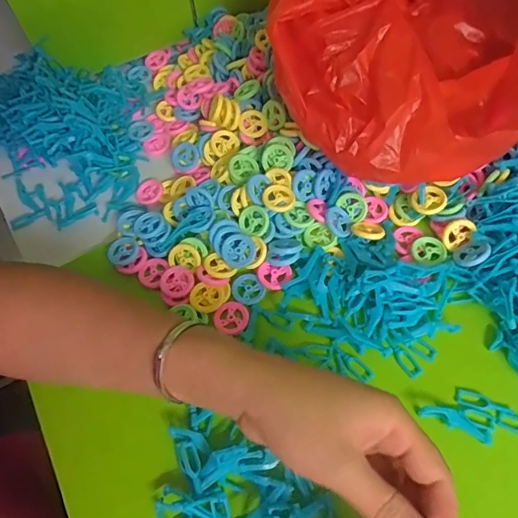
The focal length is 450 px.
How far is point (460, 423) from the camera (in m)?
0.316
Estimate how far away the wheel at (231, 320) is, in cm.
37.4
